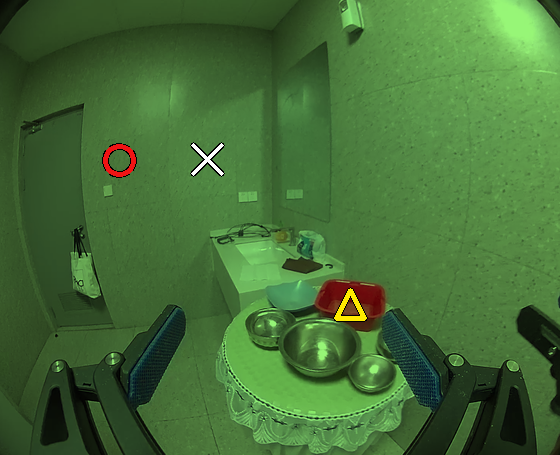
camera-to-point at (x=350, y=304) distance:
74.5 cm
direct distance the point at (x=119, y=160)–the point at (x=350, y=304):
188.4 cm
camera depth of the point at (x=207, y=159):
179.5 cm
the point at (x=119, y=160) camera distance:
154.9 cm
